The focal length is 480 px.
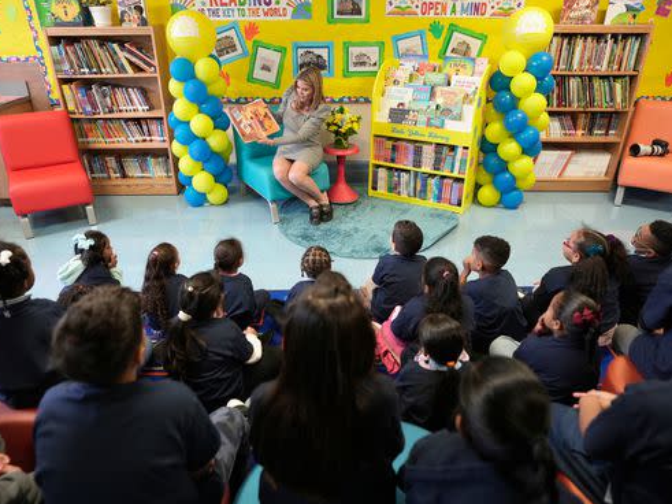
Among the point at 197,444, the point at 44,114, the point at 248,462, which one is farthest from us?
the point at 44,114

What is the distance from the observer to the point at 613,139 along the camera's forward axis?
4558 mm

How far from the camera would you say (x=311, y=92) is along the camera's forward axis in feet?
13.4

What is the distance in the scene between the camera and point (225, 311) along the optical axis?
7.44ft

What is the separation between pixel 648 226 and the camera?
238 centimetres

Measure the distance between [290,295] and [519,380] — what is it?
1517mm

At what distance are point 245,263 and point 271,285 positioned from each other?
1.20ft

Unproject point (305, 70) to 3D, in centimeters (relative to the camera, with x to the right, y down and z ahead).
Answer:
(-26, -154, 407)

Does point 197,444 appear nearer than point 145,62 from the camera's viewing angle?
Yes

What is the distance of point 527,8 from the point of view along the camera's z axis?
12.5 ft

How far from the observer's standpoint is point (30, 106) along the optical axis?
4.55 meters

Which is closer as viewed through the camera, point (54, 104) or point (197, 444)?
point (197, 444)

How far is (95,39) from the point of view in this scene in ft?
13.9

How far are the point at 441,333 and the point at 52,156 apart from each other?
3.94 meters

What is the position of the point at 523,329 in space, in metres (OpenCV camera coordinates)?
(0.92, 0.38, 2.39)

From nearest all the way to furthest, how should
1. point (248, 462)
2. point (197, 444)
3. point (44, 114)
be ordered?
point (197, 444) → point (248, 462) → point (44, 114)

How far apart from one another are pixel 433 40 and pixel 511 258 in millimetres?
2238

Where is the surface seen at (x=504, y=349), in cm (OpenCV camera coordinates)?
(76, 44, 220)

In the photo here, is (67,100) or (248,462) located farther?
(67,100)

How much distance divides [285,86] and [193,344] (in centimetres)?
358

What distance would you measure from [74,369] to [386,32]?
4218 mm

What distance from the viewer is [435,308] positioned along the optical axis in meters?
1.98

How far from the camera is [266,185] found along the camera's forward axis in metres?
4.11
